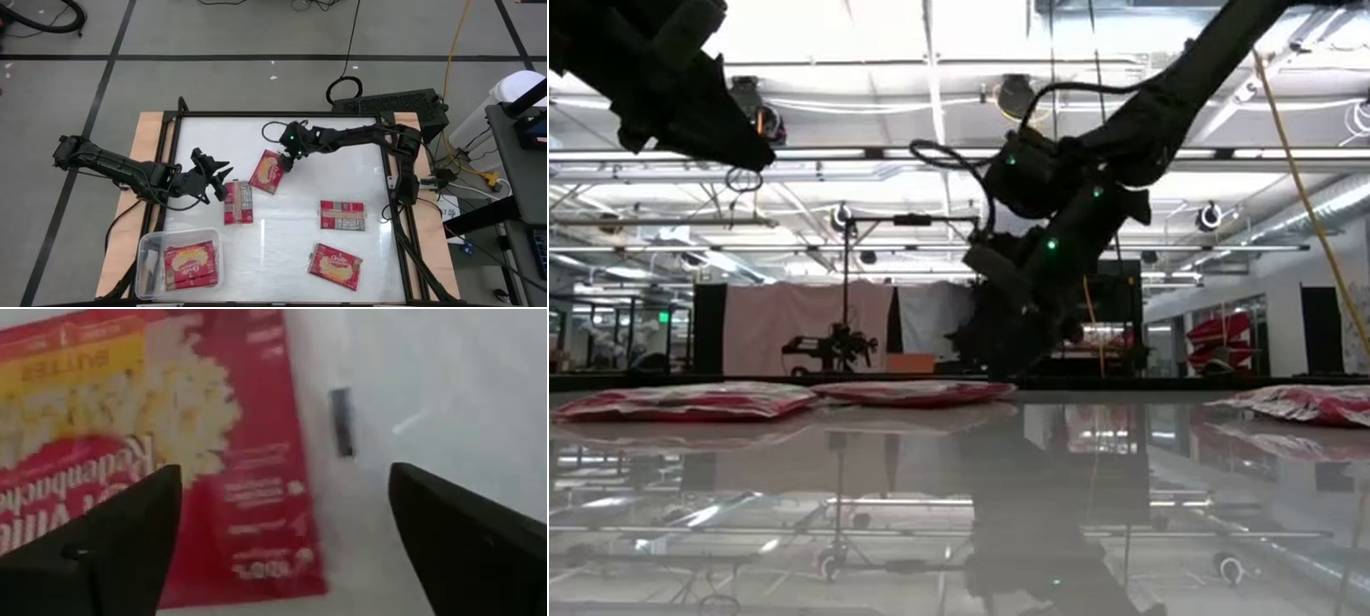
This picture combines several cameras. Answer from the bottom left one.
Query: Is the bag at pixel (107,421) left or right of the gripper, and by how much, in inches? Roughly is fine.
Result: Left 2 in
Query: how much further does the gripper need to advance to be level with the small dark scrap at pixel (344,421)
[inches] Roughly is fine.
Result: 1 in
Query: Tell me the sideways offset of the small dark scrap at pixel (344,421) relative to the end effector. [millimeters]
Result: Right 21 mm
